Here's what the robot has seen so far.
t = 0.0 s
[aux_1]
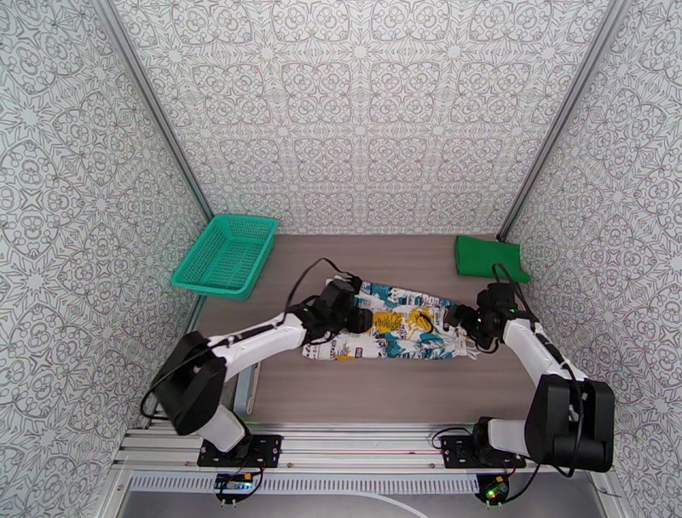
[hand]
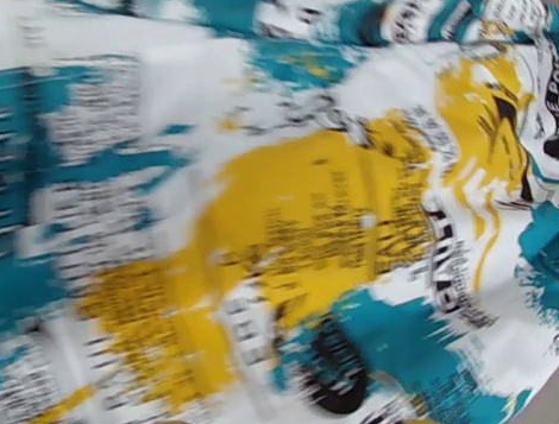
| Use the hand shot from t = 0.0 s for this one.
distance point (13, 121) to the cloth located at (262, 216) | 10.1 cm |
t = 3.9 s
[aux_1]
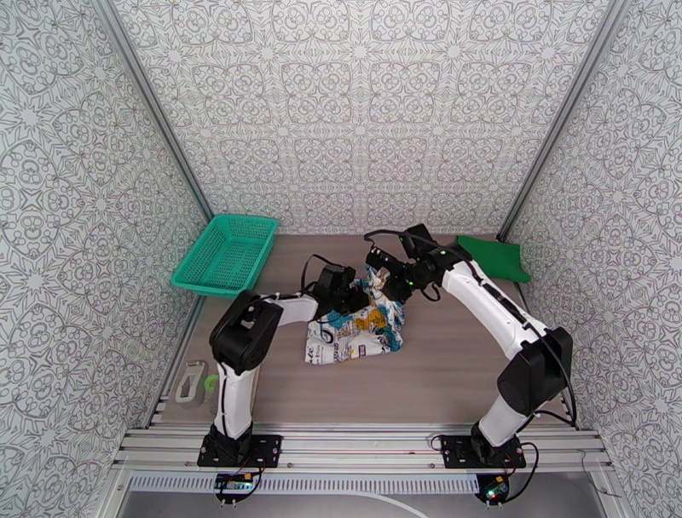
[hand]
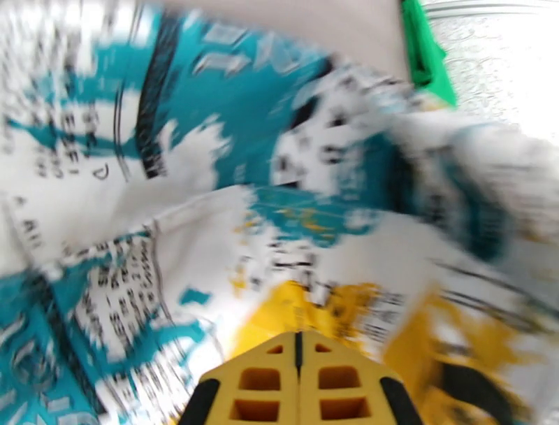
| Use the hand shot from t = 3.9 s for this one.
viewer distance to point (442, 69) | 39.9 cm |
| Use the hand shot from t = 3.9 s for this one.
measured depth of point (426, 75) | 34.3 cm |
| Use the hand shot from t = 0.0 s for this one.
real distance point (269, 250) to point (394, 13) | 12.7 cm |
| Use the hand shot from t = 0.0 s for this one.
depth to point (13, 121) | 16.3 cm |
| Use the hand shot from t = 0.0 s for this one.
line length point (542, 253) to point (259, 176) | 16.3 cm |
